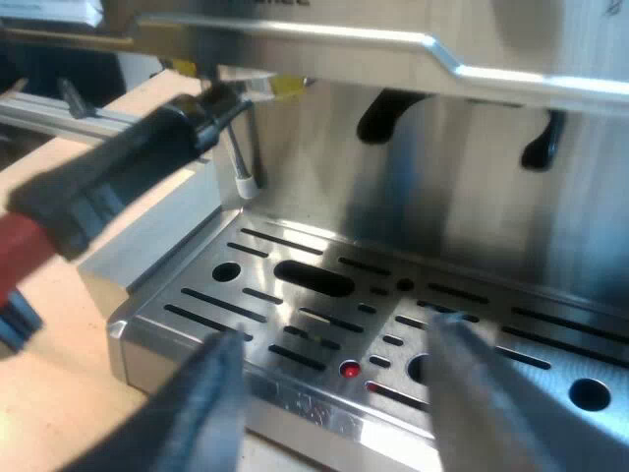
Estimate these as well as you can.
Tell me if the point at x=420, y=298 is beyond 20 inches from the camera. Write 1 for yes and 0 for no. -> 0
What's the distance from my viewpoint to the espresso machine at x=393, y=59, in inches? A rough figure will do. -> 7 inches
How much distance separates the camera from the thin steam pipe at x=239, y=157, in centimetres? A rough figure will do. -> 40 centimetres
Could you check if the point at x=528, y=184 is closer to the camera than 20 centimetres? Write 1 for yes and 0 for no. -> 0
